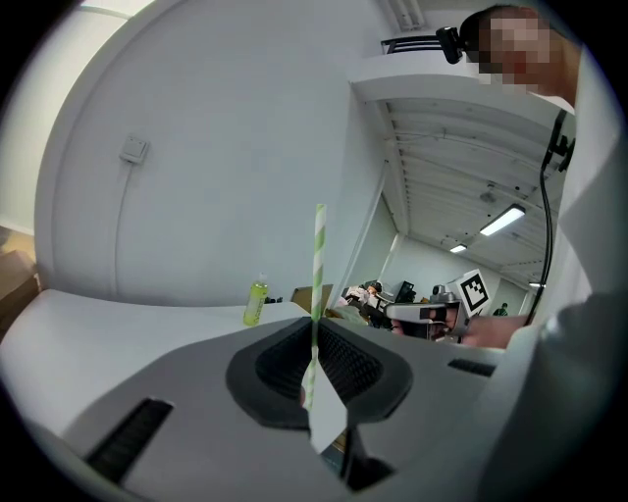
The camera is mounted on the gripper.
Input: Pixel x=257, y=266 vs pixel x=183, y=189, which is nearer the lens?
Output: pixel x=183, y=189
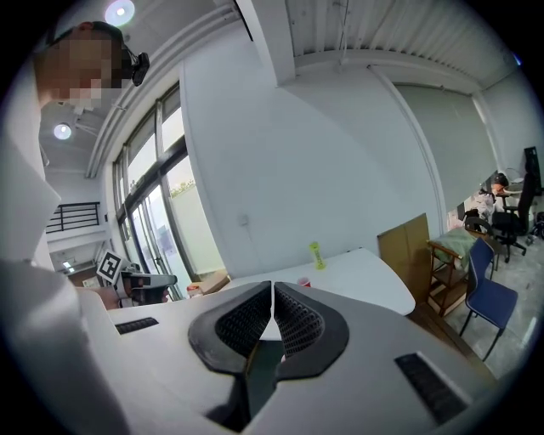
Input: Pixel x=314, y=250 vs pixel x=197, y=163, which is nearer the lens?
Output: pixel x=314, y=250
